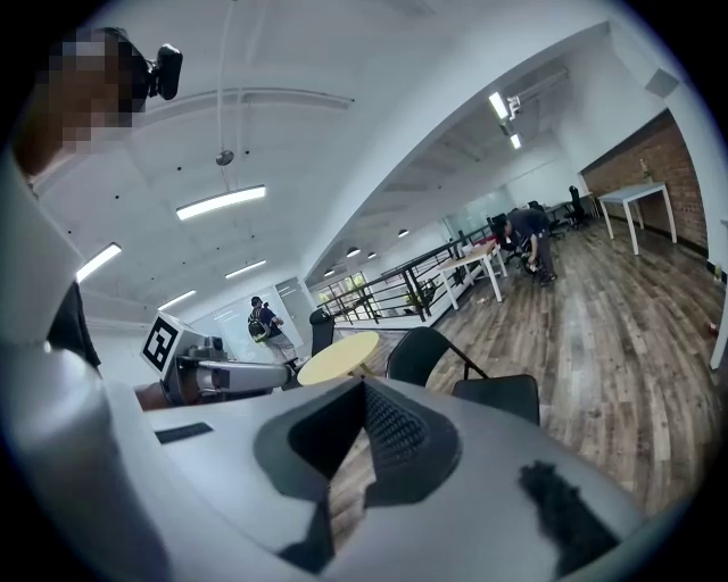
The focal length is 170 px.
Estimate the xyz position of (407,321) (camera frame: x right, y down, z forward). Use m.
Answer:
(0.688, 0.557, 2.897)

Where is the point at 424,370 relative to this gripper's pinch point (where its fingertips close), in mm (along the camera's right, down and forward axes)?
(238, 278, 535)

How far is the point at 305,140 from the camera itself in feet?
7.083

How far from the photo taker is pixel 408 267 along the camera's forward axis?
251.0cm

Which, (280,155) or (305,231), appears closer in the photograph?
(280,155)

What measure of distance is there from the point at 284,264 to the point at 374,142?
4.774 metres

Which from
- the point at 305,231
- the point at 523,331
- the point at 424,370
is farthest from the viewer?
the point at 305,231

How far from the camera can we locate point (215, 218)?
2.769 m

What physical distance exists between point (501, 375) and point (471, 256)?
1.697 metres

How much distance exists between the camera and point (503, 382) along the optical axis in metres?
0.606

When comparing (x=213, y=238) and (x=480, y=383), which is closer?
(x=480, y=383)

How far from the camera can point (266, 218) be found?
12.304ft

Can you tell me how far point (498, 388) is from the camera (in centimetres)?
59.3

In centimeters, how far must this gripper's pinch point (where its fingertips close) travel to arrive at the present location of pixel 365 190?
263.5

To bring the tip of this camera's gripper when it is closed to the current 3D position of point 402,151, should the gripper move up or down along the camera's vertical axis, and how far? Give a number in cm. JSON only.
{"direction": "up", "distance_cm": 161.8}

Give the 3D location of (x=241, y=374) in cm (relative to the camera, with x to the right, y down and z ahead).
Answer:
(-14.0, 9.5, 15.3)

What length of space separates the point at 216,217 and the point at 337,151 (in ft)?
9.323

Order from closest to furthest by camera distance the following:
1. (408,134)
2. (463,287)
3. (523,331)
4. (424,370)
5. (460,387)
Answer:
(424,370), (460,387), (523,331), (408,134), (463,287)

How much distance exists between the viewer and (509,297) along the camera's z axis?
2.024 metres

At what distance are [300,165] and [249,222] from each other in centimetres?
196.9

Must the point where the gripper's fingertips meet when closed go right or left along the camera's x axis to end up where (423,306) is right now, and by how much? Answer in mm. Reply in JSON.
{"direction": "right", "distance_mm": 875}

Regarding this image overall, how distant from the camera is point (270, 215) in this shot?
12.129 feet

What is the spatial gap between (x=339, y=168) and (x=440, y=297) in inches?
112.19

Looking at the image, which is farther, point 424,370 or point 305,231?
point 305,231

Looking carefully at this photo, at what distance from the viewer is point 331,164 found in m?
2.579

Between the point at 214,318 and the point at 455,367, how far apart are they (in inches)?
244.90

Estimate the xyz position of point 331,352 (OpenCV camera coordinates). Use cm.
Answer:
(-26.3, 46.1, 117.4)
